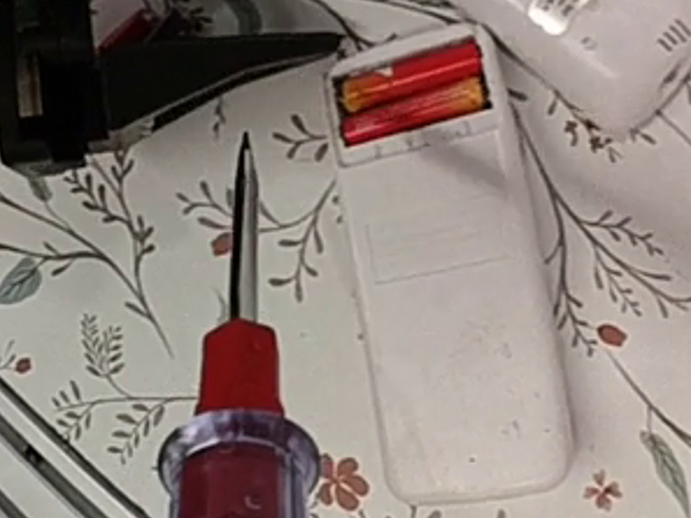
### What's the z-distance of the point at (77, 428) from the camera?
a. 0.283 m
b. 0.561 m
a

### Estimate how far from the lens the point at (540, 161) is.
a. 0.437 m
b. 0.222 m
b

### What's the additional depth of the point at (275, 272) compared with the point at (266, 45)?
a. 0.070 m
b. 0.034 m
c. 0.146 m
b

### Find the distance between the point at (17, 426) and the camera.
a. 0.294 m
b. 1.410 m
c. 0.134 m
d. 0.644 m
a

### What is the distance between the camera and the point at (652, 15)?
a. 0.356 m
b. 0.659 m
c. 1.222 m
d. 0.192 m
d

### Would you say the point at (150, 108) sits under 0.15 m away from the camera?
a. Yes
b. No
b

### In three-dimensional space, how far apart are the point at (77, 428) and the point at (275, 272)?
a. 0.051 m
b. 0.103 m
b

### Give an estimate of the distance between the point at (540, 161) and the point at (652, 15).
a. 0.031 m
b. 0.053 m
b

